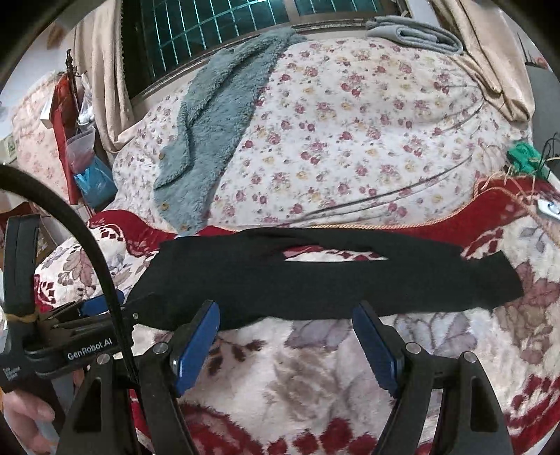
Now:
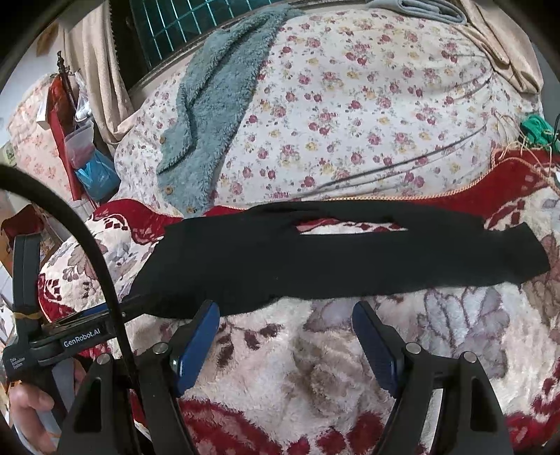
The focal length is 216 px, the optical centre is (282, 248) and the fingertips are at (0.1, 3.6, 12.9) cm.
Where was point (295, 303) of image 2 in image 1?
[278, 323]
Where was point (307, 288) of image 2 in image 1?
[290, 309]
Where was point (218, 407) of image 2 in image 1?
[207, 411]
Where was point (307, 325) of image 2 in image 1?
[287, 342]
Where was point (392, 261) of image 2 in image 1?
[368, 288]
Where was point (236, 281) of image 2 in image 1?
[226, 300]
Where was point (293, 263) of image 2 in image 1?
[278, 286]
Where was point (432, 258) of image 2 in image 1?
[407, 285]
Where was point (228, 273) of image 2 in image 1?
[218, 292]
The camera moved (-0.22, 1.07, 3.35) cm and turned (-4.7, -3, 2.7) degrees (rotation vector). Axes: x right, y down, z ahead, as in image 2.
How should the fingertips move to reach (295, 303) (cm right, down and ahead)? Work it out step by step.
In image 1: (278, 323)
Lens distortion: small
With the camera's turn undone = (278, 323) rotated by (4.7, 3, -2.7) degrees = (292, 304)
Parallax in x = 292 − 295 = -3 px, too small to triangulate
Depth ≈ 23.8 cm
Right of the camera ≈ 1.5 cm
Down from the camera ≈ 6.2 cm
Offset = (right, down, depth) − fingertips = (1.5, 6.2, 23.8) − (0.1, 3.6, 12.9) = (1.4, 2.6, 10.9) cm
Would closing now pinch that exact spot? no
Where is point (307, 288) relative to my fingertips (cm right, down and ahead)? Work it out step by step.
In image 1: (290, 309)
Lens distortion: small
With the camera's turn undone = (290, 309) rotated by (4.7, 3, -2.7) degrees = (304, 290)
Parallax in x = 304 − 307 = -3 px, too small to triangulate
Depth ≈ 24.7 cm
Right of the camera = (x − centre x) × depth / focal length = (307 − 282) × 24.7 / 216 = 2.9 cm
Down from the camera = (y − centre y) × depth / focal length = (288 − 248) × 24.7 / 216 = 4.6 cm
Offset = (right, down, depth) − fingertips = (2.9, 4.6, 24.7) − (0.1, 3.6, 12.9) = (2.8, 1.0, 11.8) cm
Would closing now pinch that exact spot? no
